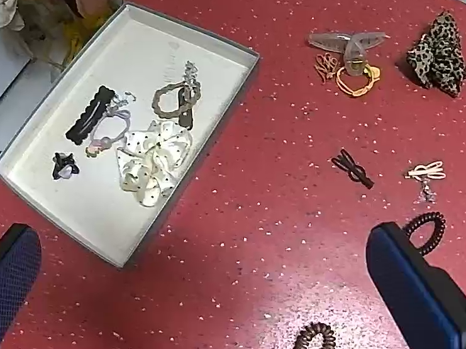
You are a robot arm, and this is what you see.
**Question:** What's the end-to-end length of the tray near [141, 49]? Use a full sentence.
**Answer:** Physically, the tray near [141, 49] is about 29.2 cm in length.

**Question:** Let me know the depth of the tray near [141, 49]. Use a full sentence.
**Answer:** The estimated depth of the tray near [141, 49] from the camera is 50.1 cm.

